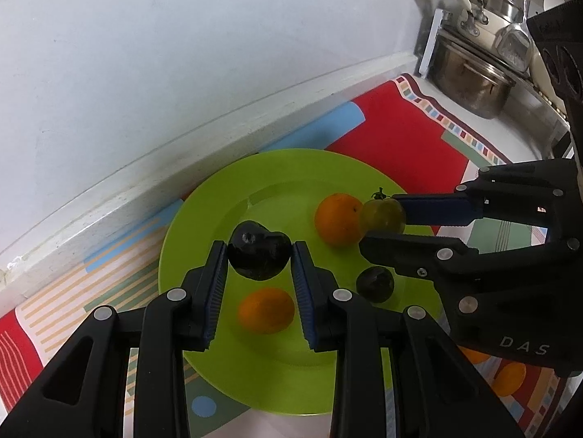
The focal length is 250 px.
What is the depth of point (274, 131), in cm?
24.2
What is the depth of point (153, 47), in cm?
13.1
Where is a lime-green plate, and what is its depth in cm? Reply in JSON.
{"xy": [276, 188], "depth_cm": 22.0}
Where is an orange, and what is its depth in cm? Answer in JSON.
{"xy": [265, 311], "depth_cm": 13.5}
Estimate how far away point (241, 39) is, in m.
0.17
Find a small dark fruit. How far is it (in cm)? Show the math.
Pixel: (258, 252)
Edge pixels: (229, 241), (286, 264)
Size in pixels = √((286 − 229)² + (264 − 241)²) = 61 px
Physical size ≈ 2.9 cm
Distance = focal length × physical size ÷ size in pixels = 250 × 2.9 ÷ 61 = 11.9 cm
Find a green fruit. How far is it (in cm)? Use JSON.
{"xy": [383, 214], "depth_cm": 11.8}
